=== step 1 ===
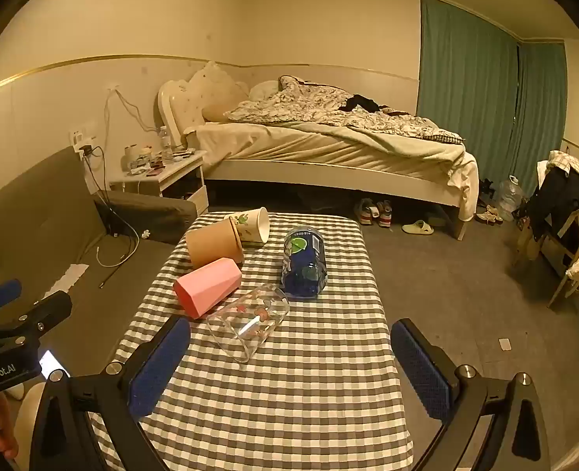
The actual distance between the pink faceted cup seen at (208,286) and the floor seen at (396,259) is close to 1.174 metres.
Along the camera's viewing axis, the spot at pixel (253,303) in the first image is 0.357 metres out.
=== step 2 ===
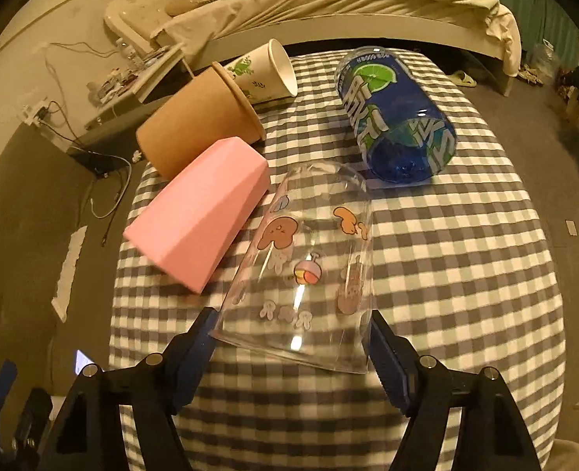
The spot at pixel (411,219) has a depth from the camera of 0.150 metres.
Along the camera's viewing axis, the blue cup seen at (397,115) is 0.115 metres out.
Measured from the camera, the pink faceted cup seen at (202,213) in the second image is 0.130 metres away.
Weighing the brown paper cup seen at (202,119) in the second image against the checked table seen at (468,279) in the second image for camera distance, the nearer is the checked table.
